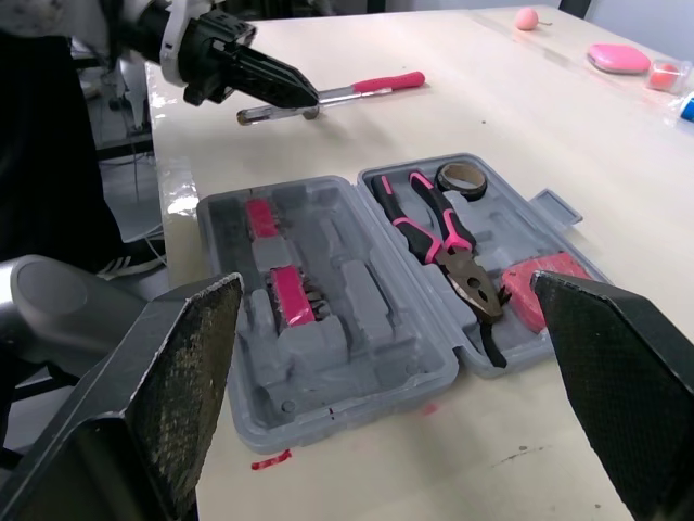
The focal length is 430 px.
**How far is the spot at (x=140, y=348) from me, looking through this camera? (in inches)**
2.5

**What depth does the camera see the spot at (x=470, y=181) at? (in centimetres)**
35.6

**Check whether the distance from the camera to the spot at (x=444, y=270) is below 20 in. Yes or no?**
Yes

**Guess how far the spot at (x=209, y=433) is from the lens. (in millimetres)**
79

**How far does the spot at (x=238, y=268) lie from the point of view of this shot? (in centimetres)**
28.6

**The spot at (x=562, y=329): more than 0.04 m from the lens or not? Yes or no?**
Yes

